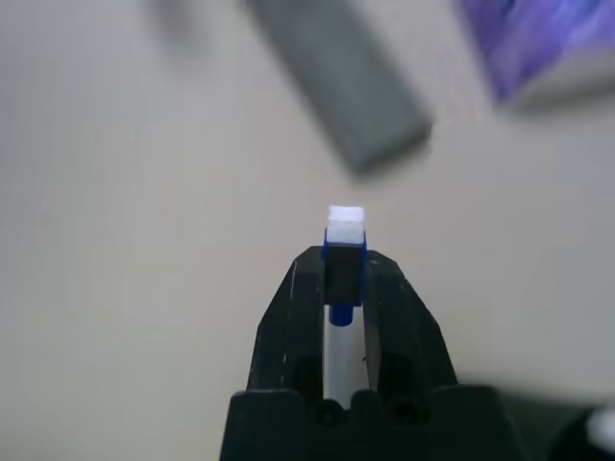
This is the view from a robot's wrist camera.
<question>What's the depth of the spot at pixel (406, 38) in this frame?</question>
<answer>approximately 27.4 cm</answer>
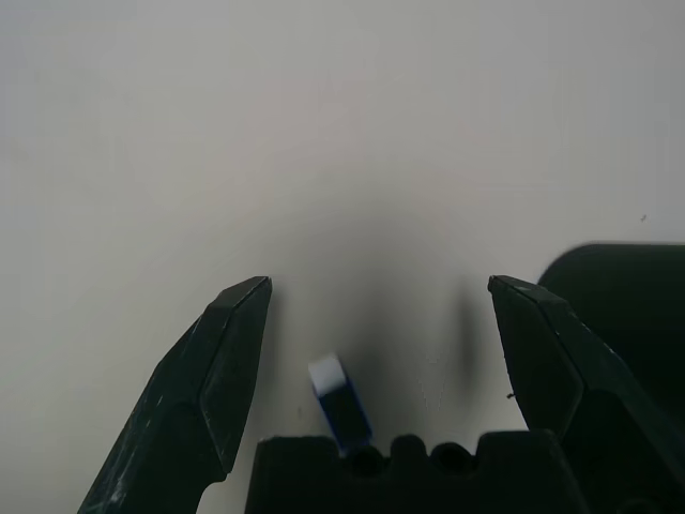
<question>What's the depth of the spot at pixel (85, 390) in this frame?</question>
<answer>approximately 13.9 cm</answer>
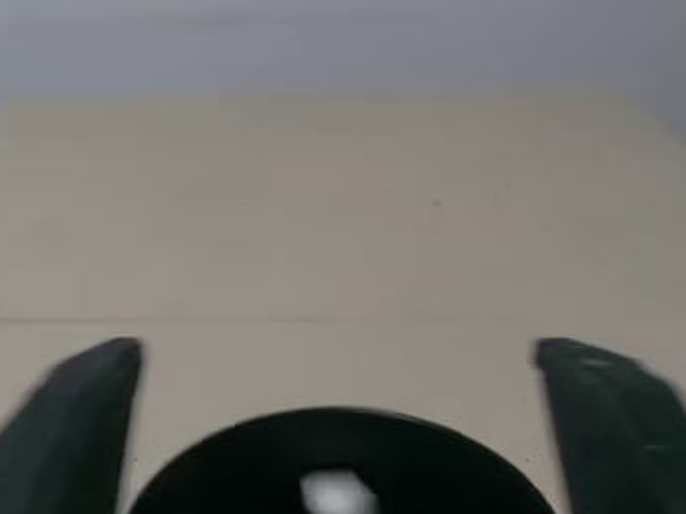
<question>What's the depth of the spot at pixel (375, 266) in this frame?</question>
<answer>approximately 57.3 cm</answer>
